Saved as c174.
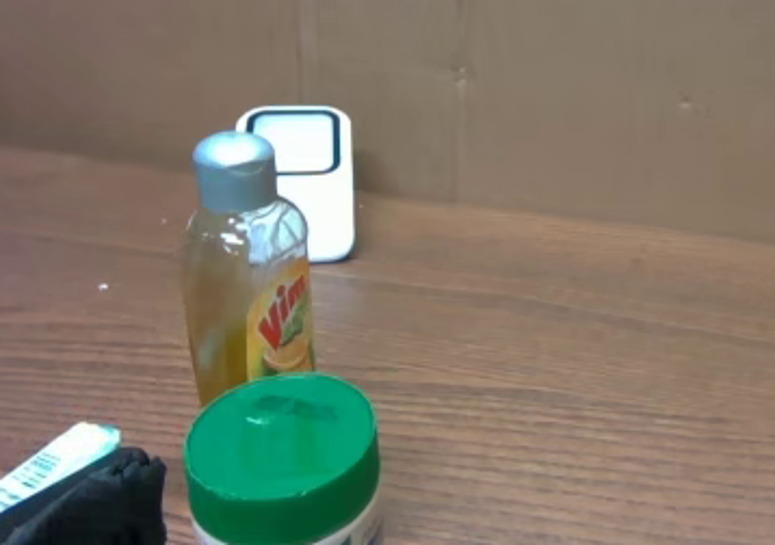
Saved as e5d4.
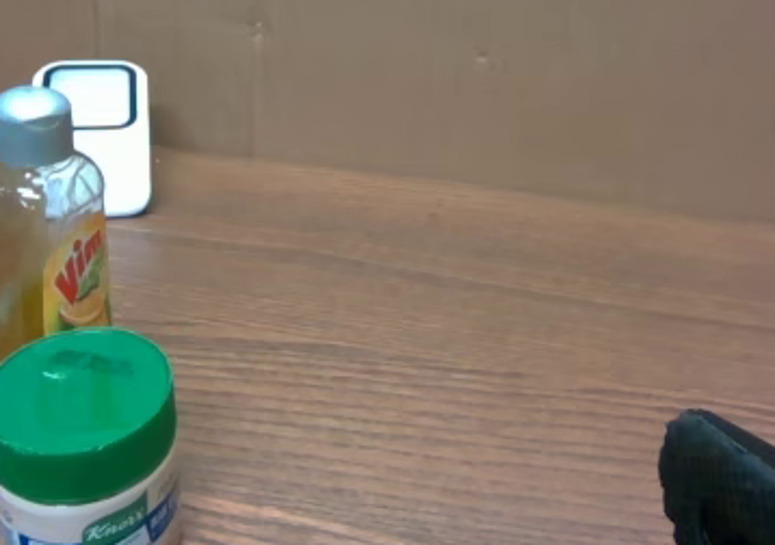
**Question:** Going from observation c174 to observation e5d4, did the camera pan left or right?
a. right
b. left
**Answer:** a.

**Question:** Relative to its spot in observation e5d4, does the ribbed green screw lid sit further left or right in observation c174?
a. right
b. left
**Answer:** a.

